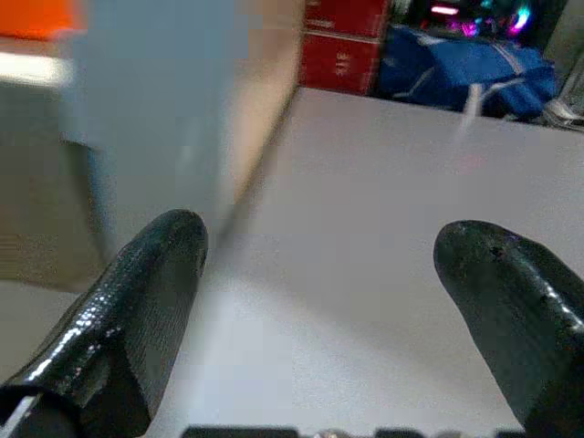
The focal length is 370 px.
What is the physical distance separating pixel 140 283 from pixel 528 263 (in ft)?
0.242

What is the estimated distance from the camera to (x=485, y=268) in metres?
0.082

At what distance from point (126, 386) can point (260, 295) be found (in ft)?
0.599

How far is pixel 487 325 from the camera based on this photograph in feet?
0.267

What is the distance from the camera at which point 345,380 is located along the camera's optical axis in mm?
193

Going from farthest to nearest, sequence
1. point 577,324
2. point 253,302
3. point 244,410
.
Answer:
1. point 253,302
2. point 244,410
3. point 577,324

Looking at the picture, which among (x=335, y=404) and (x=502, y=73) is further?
(x=502, y=73)

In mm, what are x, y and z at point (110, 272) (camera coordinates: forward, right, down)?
(67, -33, 11)

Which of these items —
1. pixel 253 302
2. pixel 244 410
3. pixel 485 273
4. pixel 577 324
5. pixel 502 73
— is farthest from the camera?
pixel 502 73

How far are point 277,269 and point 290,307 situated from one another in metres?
0.037

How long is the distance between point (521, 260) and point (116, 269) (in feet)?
0.257

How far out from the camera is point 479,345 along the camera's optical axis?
0.085 m

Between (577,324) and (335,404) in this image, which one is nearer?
(577,324)

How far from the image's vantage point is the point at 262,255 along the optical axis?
0.903 feet

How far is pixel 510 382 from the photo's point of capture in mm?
75

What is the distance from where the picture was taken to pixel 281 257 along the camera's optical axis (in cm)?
27.4

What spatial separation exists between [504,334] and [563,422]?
17 millimetres

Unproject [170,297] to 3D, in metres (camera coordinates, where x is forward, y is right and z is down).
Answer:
(0.076, -0.025, 0.017)

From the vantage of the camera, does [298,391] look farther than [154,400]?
Yes

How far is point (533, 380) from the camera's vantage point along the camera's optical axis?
0.068 m

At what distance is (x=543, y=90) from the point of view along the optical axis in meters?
0.800

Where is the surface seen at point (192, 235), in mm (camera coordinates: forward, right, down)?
(92, -25, 5)
